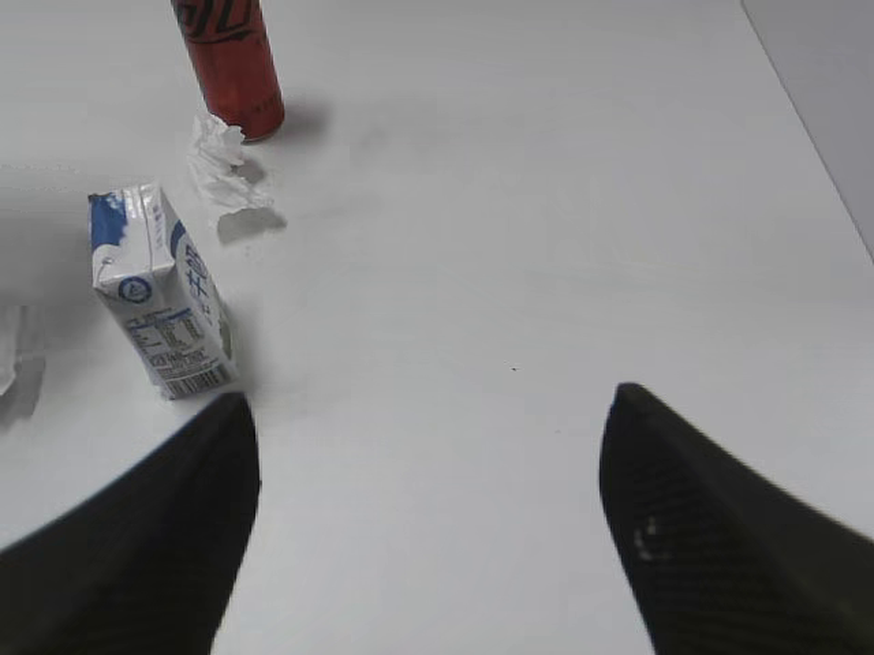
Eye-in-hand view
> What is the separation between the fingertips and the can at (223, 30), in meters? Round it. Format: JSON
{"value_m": 0.40}
